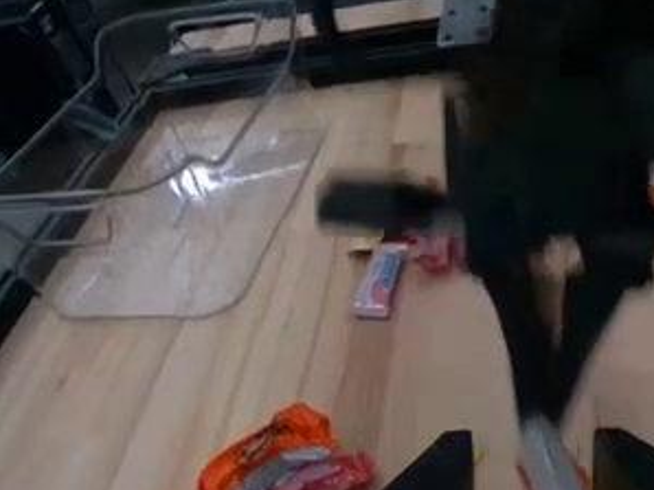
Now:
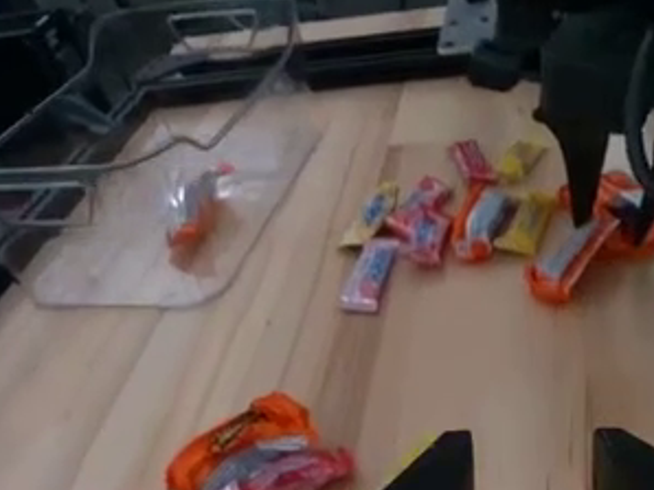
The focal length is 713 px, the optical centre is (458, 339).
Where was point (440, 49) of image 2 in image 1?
[439, 42]
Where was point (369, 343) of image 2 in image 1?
[383, 350]
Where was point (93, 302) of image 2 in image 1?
[114, 313]
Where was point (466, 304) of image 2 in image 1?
[474, 307]
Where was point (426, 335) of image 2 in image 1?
[437, 339]
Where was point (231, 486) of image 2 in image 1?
out of view
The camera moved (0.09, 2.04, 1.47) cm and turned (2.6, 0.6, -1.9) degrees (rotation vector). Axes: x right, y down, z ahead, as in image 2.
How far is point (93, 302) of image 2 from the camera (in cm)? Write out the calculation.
In image 1: (114, 313)
Lens distortion: small
Without the rotation = (114, 313) rotated by (-2.6, -0.6, 1.9) degrees = (106, 334)
Shift in y = 334 − 302 = 32 px
Pixels from centre = 334 − 339 = -5 px
Depth = (focal length × move down − pixels from centre × move ahead) / shift = (713 × 2.04 − (-5) × 1.47) / 32 = (1454.52 − (-7.35)) / 32 = 1461.87 / 32 = 45.7 cm
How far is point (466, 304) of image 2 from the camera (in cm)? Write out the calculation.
In image 1: (474, 307)
Lens distortion: small
Without the rotation = (474, 307) rotated by (-2.6, -0.6, 1.9) degrees = (467, 340)
Shift in y = 340 − 304 = 36 px
Pixels from centre = 340 − 339 = 1 px
Depth = (focal length × move down − pixels from centre × move ahead) / shift = (713 × 2.04 − 1 × 1.47) / 36 = (1454.52 − 1.47) / 36 = 1453.05 / 36 = 40.4 cm
